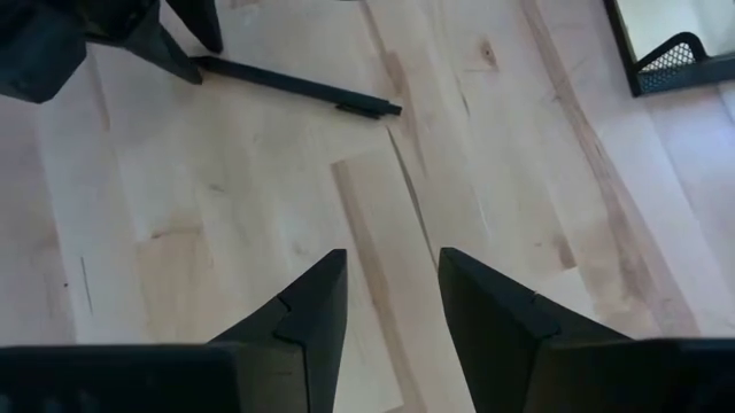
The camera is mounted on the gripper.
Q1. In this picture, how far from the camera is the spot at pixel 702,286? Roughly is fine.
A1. 9 in

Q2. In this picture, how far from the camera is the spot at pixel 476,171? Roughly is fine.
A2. 10 in

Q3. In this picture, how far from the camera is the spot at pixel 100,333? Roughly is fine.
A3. 9 in

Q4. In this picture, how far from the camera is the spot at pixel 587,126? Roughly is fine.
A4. 10 in

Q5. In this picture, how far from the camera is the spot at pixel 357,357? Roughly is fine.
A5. 9 in

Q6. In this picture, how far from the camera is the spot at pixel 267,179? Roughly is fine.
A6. 9 in

